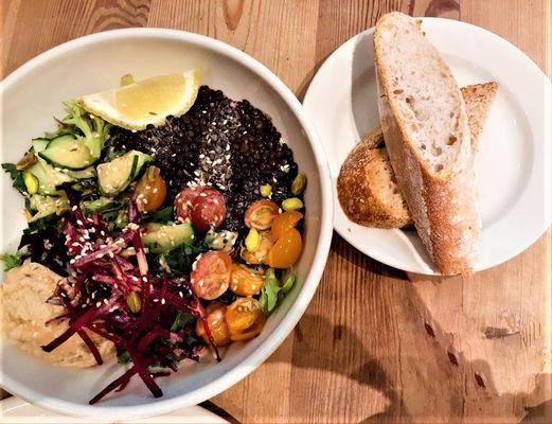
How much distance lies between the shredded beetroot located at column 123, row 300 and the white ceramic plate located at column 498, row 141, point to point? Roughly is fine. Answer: 28 centimeters
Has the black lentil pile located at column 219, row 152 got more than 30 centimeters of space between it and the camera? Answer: yes
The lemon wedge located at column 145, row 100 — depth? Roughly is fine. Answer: 53 centimeters
